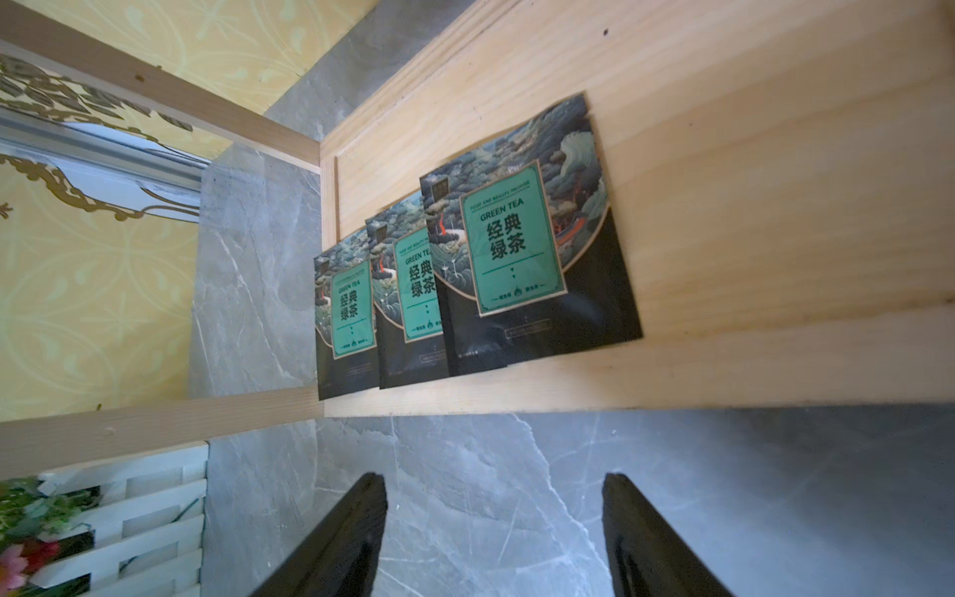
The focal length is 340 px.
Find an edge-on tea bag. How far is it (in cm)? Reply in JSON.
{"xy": [535, 295], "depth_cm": 13.1}
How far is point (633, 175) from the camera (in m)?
0.118
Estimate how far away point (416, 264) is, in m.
0.168
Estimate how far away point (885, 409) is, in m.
0.093
